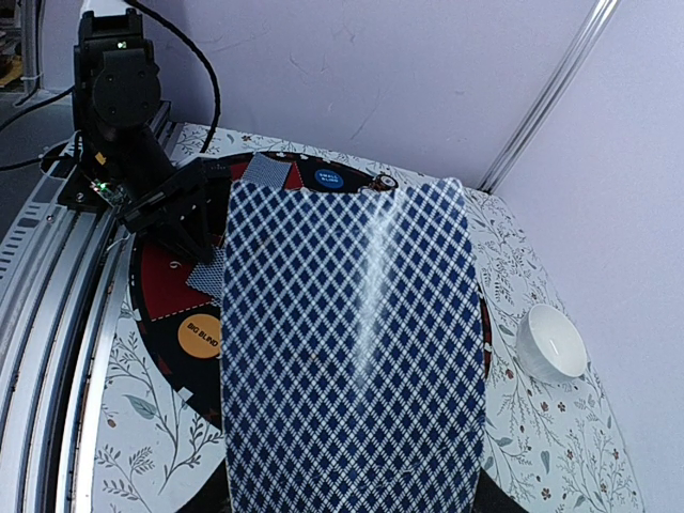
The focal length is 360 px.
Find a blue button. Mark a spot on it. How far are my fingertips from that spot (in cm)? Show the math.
Where the fingertips would meet: at (348, 440), depth ≈ 9.3 cm
Blue button: at (328, 179), depth ≈ 58.1 cm
Forward = object depth − fingertip depth = 58.1 − 9.3 = 48.8 cm
Right of the fingertips ≈ -2.5 cm
Down from the fingertips ≈ -17.4 cm
Distance = √(forward² + right² + down²) = √(48.8² + (-2.5)² + (-17.4)²) = 51.9 cm
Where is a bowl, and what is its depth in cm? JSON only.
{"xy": [559, 347], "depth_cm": 45.6}
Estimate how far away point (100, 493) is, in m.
0.200
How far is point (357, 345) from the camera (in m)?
0.070
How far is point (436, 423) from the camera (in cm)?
6.4
